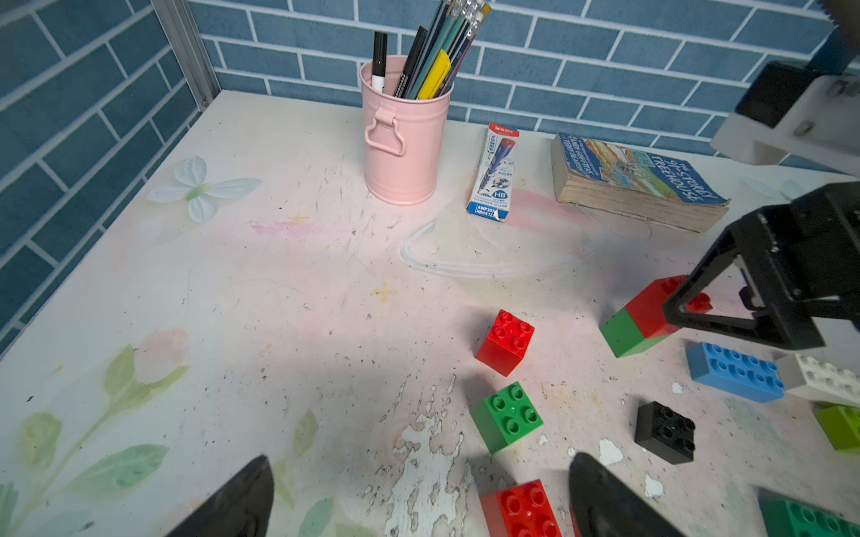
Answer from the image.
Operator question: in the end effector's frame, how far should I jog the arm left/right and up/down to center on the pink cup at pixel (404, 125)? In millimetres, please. 16 left / 86 up
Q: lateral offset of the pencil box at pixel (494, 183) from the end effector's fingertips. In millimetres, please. 97 right
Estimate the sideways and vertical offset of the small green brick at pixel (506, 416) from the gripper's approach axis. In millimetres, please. 61 right / 85 down
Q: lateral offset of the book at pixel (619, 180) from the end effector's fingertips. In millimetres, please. 260 right
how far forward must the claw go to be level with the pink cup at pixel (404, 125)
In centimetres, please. 27.7
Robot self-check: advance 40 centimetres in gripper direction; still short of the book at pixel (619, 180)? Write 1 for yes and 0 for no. 0
